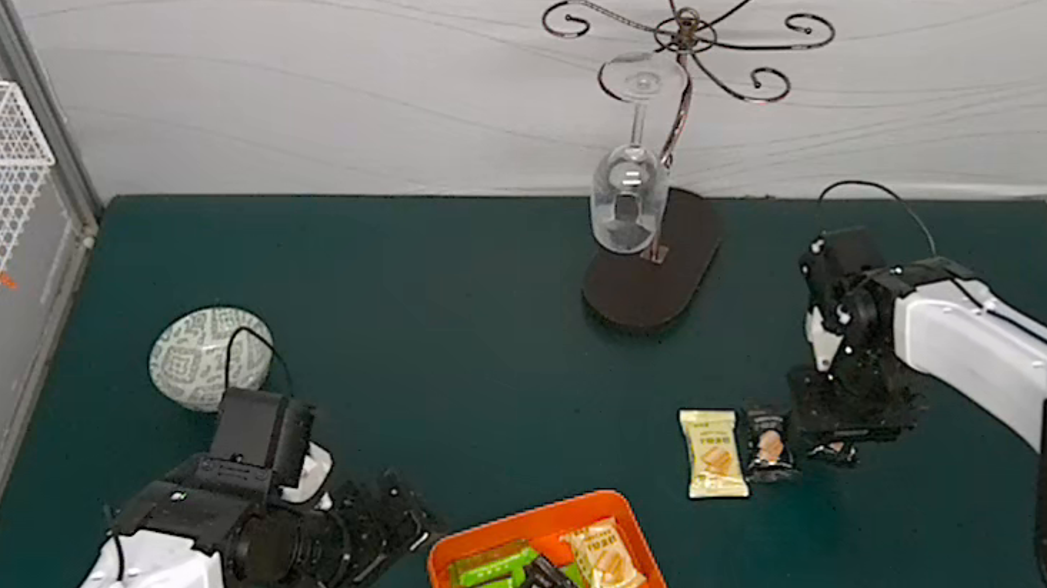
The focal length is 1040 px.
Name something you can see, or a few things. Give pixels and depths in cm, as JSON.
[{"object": "black scrolled glass stand", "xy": [642, 290], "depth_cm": 115.3}, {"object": "clear wine glass", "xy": [632, 190], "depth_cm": 96.6}]
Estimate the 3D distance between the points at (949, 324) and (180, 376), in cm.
73.6
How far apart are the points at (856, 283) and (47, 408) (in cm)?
79.7
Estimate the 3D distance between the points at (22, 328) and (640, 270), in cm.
69.9
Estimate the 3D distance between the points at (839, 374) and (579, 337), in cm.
35.4
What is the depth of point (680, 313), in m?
1.117
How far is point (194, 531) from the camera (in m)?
0.600
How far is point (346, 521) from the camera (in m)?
0.758
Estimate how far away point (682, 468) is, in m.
1.010
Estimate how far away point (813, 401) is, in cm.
90.9
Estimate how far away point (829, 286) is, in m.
0.851
